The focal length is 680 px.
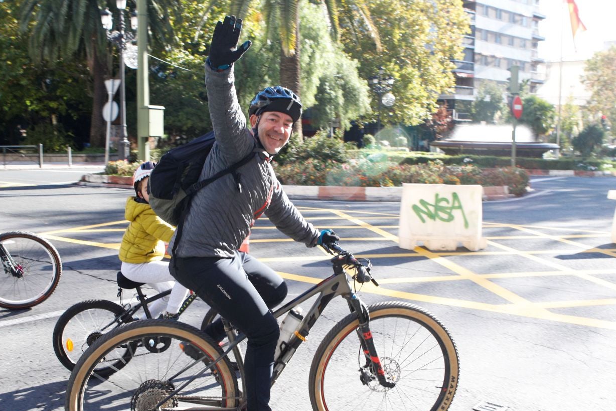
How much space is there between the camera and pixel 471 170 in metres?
19.1

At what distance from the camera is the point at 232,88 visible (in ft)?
9.52

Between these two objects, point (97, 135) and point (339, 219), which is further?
point (97, 135)

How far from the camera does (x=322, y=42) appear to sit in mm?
29629

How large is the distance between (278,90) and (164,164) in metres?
0.63

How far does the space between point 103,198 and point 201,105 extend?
1820 cm

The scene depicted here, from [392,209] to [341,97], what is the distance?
55.7ft

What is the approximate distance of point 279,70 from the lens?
29590mm

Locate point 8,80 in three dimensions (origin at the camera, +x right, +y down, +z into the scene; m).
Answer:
(-14.90, -6.25, 33.46)

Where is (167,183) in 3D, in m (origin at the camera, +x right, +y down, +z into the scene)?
(-0.63, -0.10, 3.01)

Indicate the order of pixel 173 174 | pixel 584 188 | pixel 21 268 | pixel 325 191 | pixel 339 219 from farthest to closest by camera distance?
pixel 584 188
pixel 325 191
pixel 339 219
pixel 21 268
pixel 173 174

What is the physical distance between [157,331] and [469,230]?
23.1 feet

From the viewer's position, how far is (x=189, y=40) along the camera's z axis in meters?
33.7

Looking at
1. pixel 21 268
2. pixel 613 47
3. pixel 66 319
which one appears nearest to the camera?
pixel 66 319

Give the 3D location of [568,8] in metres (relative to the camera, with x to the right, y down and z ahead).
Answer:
(16.34, -12.36, 44.04)

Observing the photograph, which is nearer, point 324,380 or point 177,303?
point 324,380

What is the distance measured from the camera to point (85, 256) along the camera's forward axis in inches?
332

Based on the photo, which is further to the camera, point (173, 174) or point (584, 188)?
point (584, 188)

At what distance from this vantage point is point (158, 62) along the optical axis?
35076 millimetres

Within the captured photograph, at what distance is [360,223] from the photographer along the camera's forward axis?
12.3m

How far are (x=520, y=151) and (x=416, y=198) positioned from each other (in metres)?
29.6

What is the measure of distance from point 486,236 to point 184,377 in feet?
28.0

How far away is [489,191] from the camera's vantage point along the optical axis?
18.7 metres
